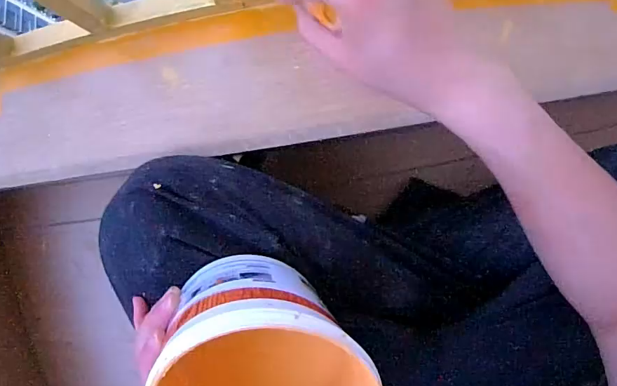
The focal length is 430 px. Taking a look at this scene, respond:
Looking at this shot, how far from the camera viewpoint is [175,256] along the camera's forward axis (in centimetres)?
29.4

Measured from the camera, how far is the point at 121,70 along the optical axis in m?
0.366

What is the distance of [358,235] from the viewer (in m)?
0.401

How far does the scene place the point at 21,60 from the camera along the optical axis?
13.98 inches

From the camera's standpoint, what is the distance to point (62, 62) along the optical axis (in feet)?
1.185

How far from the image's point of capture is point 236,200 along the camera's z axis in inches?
12.77

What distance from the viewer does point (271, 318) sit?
0.615ft
